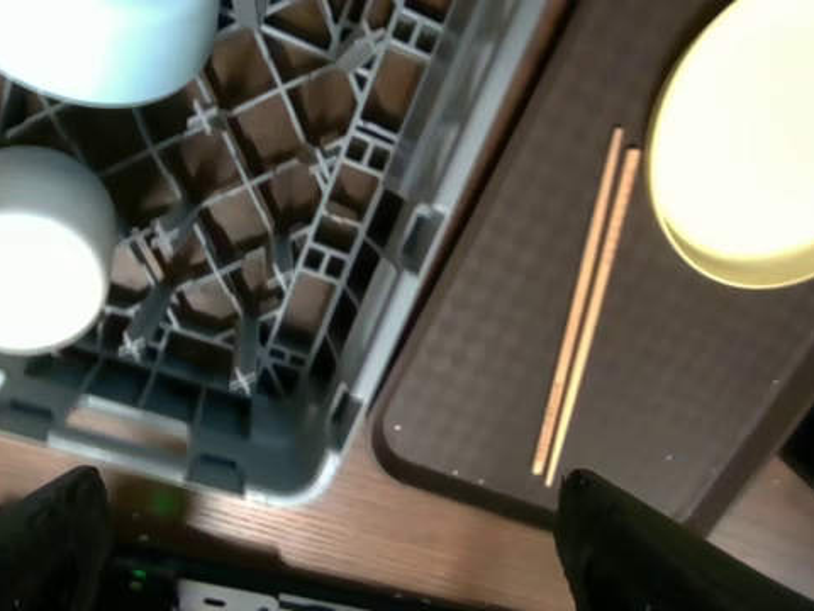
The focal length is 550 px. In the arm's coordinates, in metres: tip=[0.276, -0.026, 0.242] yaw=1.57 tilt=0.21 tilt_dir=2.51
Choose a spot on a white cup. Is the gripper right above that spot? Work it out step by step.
White cup: at (26, 221)
Spot straight below the gripper: (273, 252)
Offset right in the image ≈ -0.090 m
Offset up in the image ≈ 0.033 m
Image right, in the arm's axes = (cos(yaw), sin(yaw)) = (cos(1.57), sin(1.57)) = (0.001, 1.000)
Image up, in the arm's axes = (-sin(yaw), cos(yaw)) = (-1.000, 0.001)
Move = offset right · image right + offset up · image up = -0.090 · (0.001, 1.000) + 0.033 · (-1.000, 0.001) = (-0.033, -0.090) m
Target = tip + move = (0.276, -0.026) + (-0.033, -0.090) = (0.243, -0.116) m
Length of the move = √((-0.033)² + (-0.090)²) = 0.096 m
Lined up (within 0.02 m)? 0.096 ≥ 0.02, so no
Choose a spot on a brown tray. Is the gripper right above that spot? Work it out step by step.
Brown tray: at (716, 357)
Spot straight below the gripper: (273, 252)
Offset right in the image ≈ 0.315 m
Offset up in the image ≈ -0.083 m
Image right, in the arm's axes = (cos(yaw), sin(yaw)) = (cos(1.57), sin(1.57)) = (0.001, 1.000)
Image up, in the arm's axes = (-sin(yaw), cos(yaw)) = (-1.000, 0.001)
Move = offset right · image right + offset up · image up = 0.315 · (0.001, 1.000) + (-0.083) · (-1.000, 0.001) = (0.083, 0.315) m
Target = tip + move = (0.276, -0.026) + (0.083, 0.315) = (0.359, 0.289) m
Length of the move = √(0.083² + 0.315²) = 0.326 m
Lined up (within 0.02 m)? 0.326 ≥ 0.02, so no
